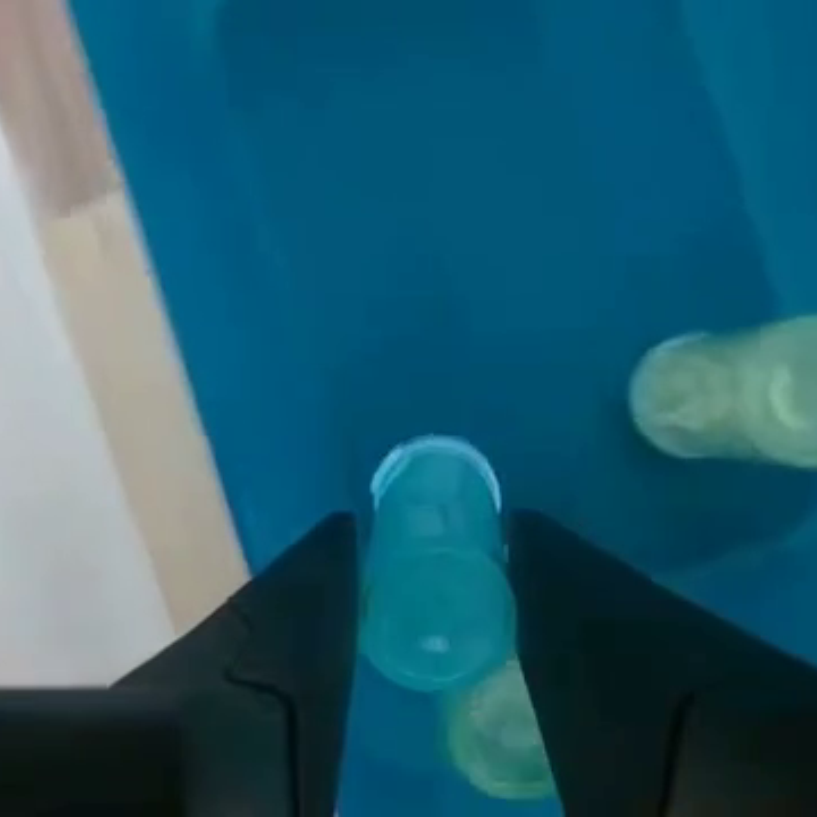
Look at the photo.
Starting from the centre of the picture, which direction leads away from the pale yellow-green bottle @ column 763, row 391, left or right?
Left.
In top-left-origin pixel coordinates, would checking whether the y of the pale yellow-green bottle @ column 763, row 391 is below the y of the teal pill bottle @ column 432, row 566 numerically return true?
Yes.
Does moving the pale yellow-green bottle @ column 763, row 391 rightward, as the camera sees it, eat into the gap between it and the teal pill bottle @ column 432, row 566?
No.
